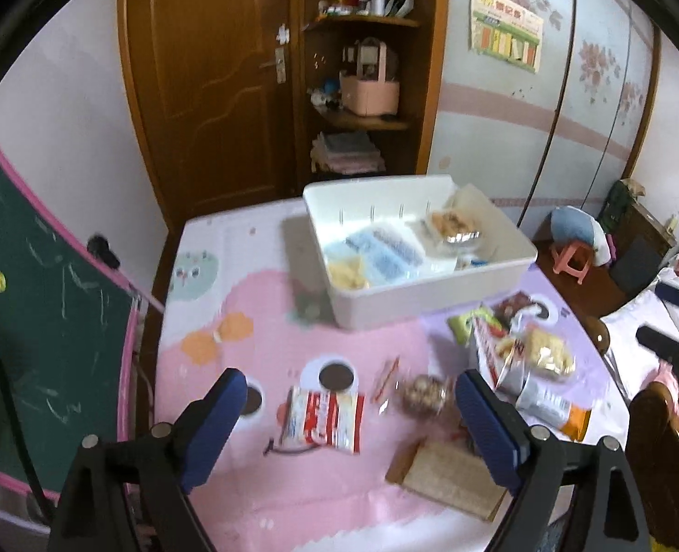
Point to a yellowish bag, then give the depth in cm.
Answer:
(347, 271), 38.3 cm

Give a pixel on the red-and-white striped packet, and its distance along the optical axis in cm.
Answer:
(324, 419), 26.6 cm

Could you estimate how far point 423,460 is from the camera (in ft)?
0.749

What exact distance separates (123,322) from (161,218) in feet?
3.867

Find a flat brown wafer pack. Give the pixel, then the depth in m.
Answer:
(447, 479), 0.212 m

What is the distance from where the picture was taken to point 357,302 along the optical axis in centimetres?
31.0

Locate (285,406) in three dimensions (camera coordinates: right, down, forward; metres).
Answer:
(-0.062, 0.145, 0.291)

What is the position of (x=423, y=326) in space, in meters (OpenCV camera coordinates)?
(0.112, 0.067, 0.366)

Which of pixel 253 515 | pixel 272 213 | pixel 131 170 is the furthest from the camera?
pixel 131 170

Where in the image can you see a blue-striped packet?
(387, 255)

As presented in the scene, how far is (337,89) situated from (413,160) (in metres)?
0.573

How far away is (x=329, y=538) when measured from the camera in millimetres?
186

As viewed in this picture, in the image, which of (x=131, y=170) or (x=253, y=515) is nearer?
(x=253, y=515)

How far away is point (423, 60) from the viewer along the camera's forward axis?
723 mm

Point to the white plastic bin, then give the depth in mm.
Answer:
(442, 297), 350 mm

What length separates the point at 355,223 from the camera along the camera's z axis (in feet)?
1.702

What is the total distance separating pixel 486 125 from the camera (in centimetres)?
93.1

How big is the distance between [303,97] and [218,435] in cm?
151.5

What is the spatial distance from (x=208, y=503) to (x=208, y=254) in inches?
15.65

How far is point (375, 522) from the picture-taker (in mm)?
198

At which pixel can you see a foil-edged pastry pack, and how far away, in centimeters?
[456,227], 45.1 centimeters

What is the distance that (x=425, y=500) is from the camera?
21.2 cm

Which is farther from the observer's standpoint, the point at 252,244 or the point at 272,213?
the point at 272,213
